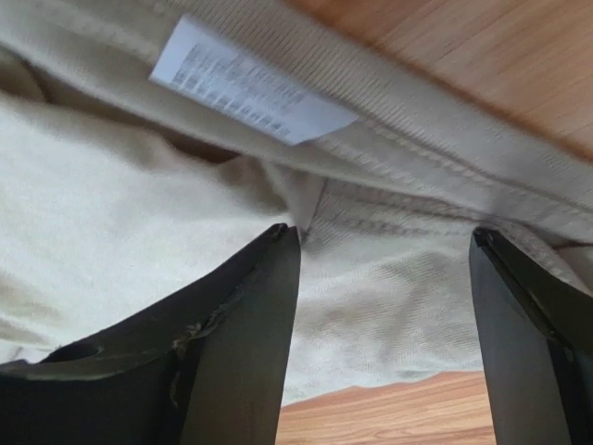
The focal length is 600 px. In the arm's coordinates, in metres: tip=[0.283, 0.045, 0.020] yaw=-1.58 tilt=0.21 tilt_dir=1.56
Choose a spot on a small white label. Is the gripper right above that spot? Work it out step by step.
Small white label: pixel (251, 82)
Spot straight below the gripper: (381, 234)
Offset right in the image ≈ -0.026 m
Offset up in the image ≈ 0.046 m
Image right, in the arm's axes = (cos(yaw), sin(yaw)) = (cos(-1.58), sin(-1.58)) = (-0.009, -1.000)
Image up, in the arm's axes = (-sin(yaw), cos(yaw)) = (1.000, -0.009)
Move = offset right * image right + offset up * image up = -0.026 * (-0.009, -1.000) + 0.046 * (1.000, -0.009) = (0.046, 0.026) m
Goal = tip + move = (0.283, 0.045) + (0.046, 0.026) = (0.329, 0.071) m
Length of the move = sqrt(0.046^2 + 0.026^2) = 0.053 m
Lined up (within 0.02 m)? 0.053 >= 0.02, so no
